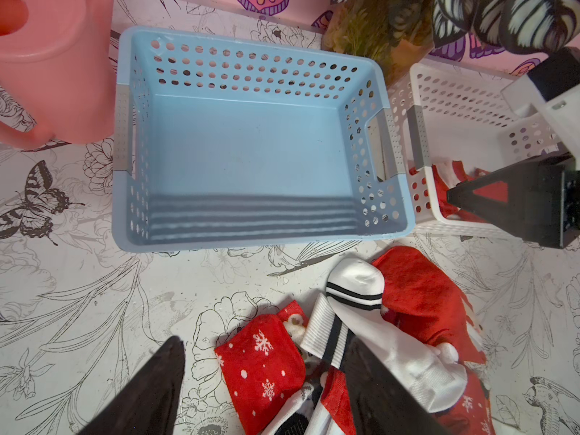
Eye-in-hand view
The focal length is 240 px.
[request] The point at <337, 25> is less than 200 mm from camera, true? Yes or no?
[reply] no
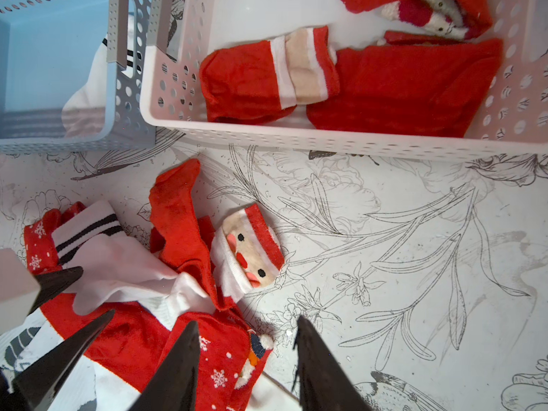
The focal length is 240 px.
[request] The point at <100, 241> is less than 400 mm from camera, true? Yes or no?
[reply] yes
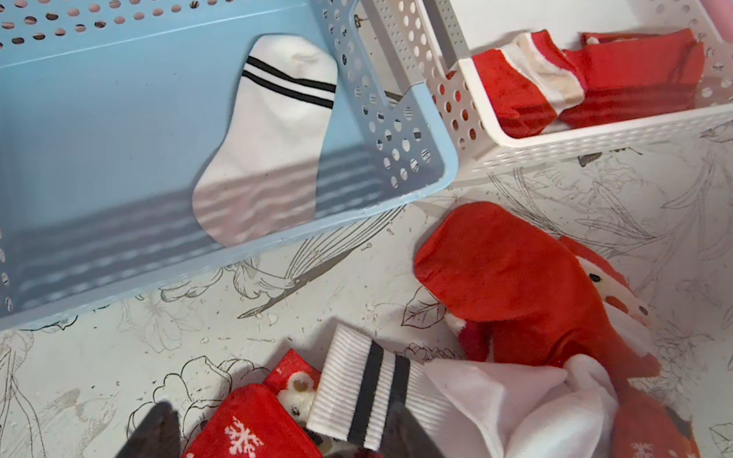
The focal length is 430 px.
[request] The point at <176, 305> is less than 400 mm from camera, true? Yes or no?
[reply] yes
